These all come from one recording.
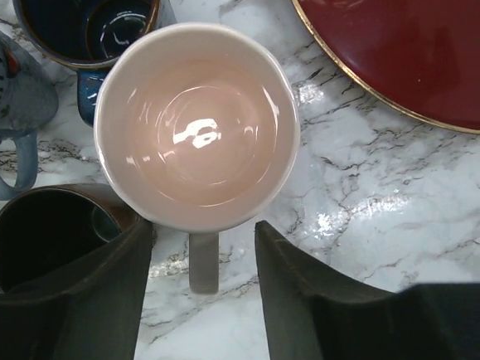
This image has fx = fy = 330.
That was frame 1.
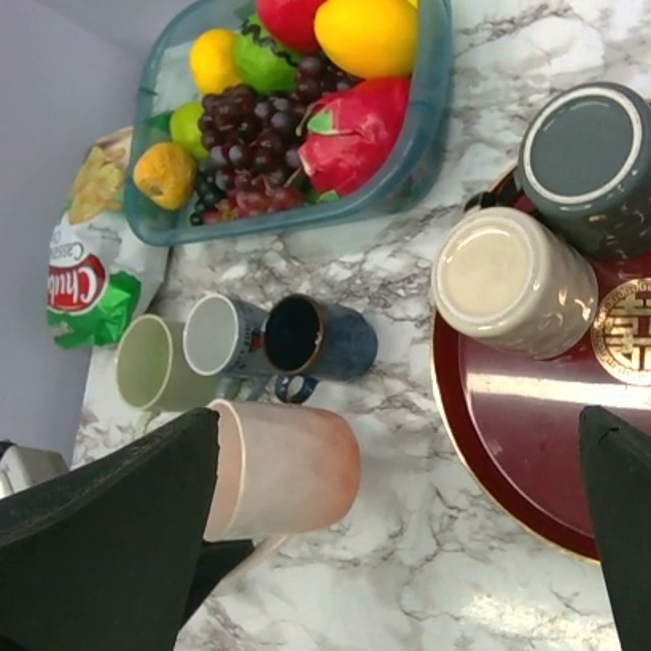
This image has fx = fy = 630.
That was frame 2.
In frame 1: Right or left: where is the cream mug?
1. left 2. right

1

